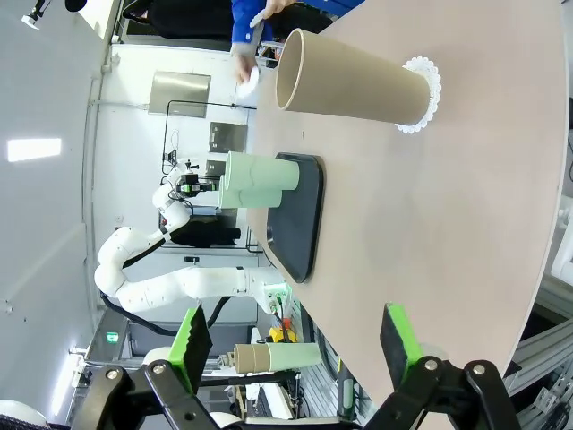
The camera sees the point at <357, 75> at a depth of 286 millimeters.
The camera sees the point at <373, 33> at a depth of 431 millimeters.
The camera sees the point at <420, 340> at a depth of 327 millimeters.
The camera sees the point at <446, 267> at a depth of 300 millimeters.
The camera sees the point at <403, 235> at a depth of 372 millimeters.
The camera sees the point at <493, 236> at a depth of 244 millimeters.
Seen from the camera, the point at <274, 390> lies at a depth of 1148 millimeters.
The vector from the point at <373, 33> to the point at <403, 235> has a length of 312 millimeters.
